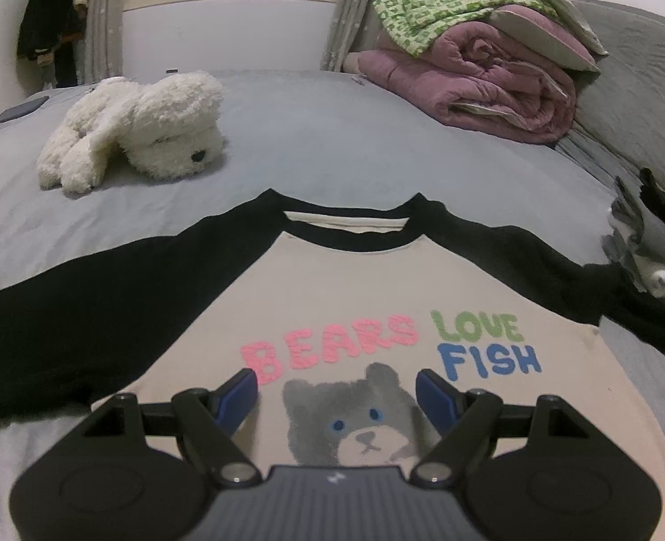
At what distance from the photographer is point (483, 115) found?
2.408ft

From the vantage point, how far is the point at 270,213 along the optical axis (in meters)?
0.27

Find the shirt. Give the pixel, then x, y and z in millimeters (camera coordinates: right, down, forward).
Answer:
(366, 289), at (24, 13, 236)

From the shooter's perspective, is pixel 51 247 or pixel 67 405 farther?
pixel 51 247

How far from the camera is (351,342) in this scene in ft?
0.65

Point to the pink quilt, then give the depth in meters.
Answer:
(487,88), 0.690 meters

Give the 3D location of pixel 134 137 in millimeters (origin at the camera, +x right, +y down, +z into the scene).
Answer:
(-215, -150, 299)

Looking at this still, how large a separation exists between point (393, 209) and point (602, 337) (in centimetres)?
24.8

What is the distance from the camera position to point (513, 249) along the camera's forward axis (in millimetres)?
298

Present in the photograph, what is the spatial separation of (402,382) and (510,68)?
2.925 feet

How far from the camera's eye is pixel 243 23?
1712mm

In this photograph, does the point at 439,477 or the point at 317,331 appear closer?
the point at 439,477

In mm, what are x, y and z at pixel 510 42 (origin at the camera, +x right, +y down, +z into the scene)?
(462, -612, 635)

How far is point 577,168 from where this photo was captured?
0.70m

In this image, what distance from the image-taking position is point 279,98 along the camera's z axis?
2.236 feet

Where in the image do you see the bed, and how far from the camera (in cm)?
(330, 128), 53.7 cm

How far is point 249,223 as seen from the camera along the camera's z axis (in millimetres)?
266

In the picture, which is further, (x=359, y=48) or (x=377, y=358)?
(x=359, y=48)

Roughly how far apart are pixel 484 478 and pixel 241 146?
0.46 metres

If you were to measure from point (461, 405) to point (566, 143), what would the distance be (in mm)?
1067
